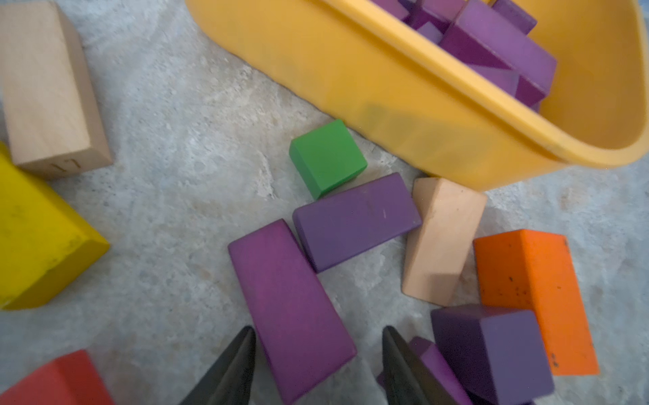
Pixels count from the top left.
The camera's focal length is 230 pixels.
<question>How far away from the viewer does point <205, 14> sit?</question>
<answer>4 inches</answer>
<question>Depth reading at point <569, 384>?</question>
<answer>5 inches</answer>
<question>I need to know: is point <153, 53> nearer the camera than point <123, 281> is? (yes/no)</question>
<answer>no</answer>
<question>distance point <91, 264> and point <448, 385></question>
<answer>6 inches</answer>
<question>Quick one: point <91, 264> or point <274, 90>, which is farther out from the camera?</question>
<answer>point <274, 90></answer>
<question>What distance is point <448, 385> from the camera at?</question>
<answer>4 inches</answer>
